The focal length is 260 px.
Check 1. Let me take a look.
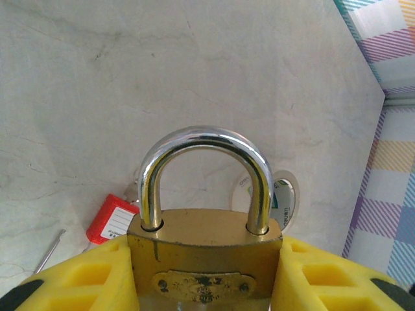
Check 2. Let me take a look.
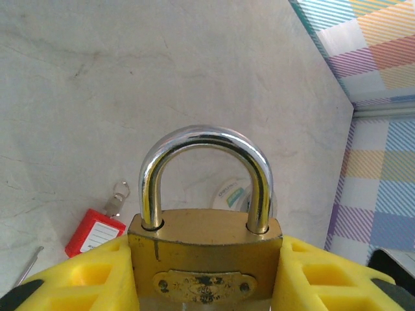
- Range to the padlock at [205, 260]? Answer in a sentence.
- The padlock at [205, 260] sits 75 millimeters from the camera.
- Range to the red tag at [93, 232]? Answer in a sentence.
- From where the picture was taken, the red tag at [93, 232] is about 241 millimeters away.
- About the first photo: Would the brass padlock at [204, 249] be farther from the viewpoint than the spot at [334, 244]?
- no
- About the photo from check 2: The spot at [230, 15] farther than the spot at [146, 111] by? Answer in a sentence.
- The offset in depth of the spot at [230, 15] relative to the spot at [146, 111] is 85 millimeters.
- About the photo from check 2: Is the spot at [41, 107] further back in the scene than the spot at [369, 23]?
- no
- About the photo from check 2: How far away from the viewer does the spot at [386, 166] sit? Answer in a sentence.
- From where the picture was taken, the spot at [386, 166] is about 691 millimeters away.
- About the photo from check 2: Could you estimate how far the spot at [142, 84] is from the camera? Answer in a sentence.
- Measured from the camera, the spot at [142, 84] is 291 millimeters away.
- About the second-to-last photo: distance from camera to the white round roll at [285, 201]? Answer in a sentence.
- Measured from the camera, the white round roll at [285, 201] is 387 millimeters away.
